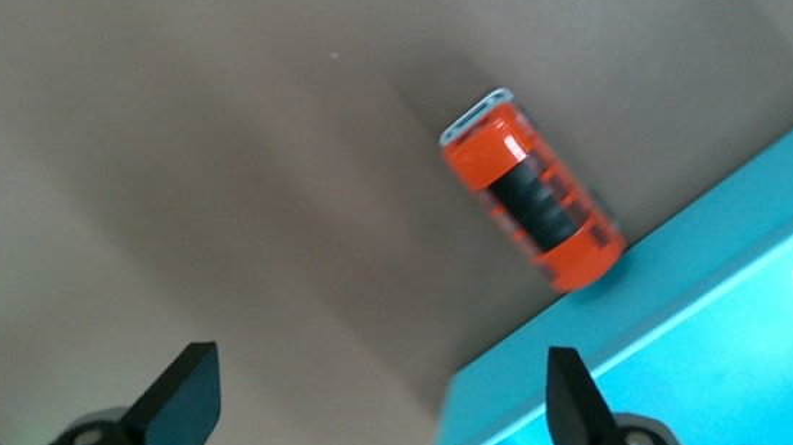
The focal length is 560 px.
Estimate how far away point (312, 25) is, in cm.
34.5
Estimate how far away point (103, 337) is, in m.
0.424
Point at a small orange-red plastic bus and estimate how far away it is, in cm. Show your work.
Location: (494, 148)
Edges: (497, 222), (565, 169)
Size in the image = sqrt((565 - 497)^2 + (222 - 169)^2) = 86 px
True size ≈ 4.8 cm
Distance = focal length * true size / size in the image = 560 * 4.8 / 86 = 31.3 cm
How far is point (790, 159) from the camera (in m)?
0.304
